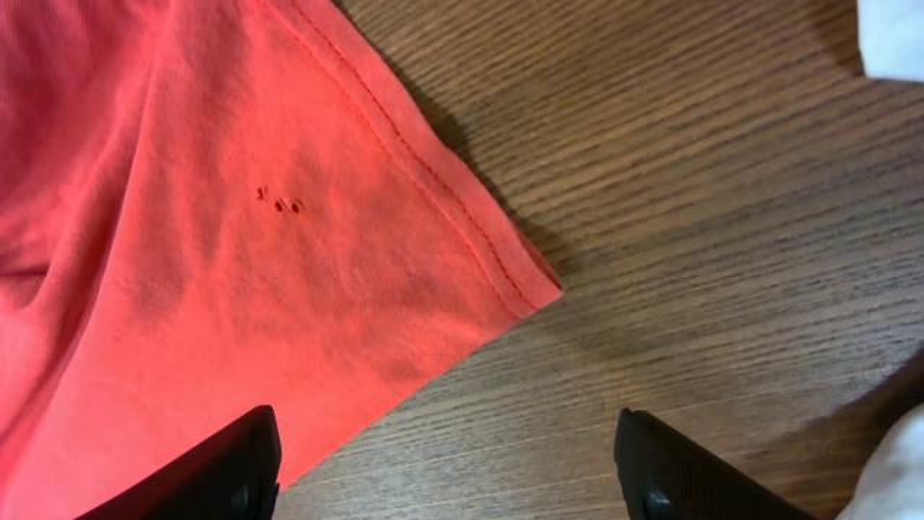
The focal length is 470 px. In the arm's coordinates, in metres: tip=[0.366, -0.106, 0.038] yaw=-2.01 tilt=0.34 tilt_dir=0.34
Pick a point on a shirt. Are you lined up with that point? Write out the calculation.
Shirt: pixel (217, 217)
Going straight down, the gripper lands at: (496, 343)
Gap right in the picture: about -0.098 m
Gap up in the picture: about 0.035 m
Picture right, in the arm's axes = (cos(yaw), sin(yaw)) = (cos(-2.01), sin(-2.01)) = (-0.425, -0.905)
Picture up, in the arm's axes = (-sin(yaw), cos(yaw)) = (0.905, -0.425)
Move = gap right * picture right + gap up * picture up = -0.098 * (-0.425, -0.905) + 0.035 * (0.905, -0.425) = (0.073, 0.074) m
New position = tip + move = (0.366, -0.106) + (0.073, 0.074) = (0.439, -0.032) m
Distance to move = sqrt(0.073^2 + 0.074^2) = 0.104 m
Lined up (within 0.02 m)? 0.104 >= 0.02, so no
